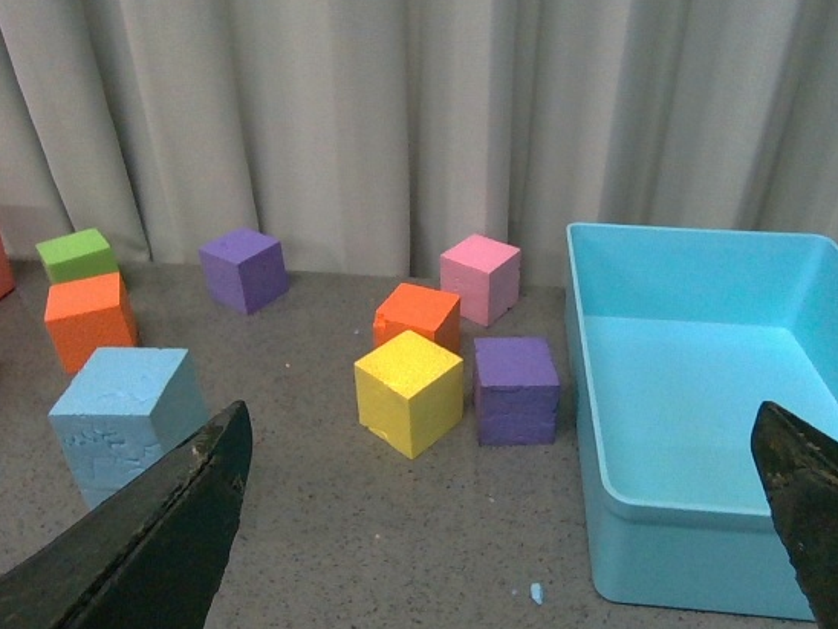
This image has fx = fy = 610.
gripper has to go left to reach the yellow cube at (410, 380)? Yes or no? Yes.
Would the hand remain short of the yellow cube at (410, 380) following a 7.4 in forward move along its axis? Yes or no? Yes.
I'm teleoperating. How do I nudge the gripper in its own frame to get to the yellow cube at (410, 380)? 1.2 in to the left, then 8.4 in down, then 10.6 in forward.
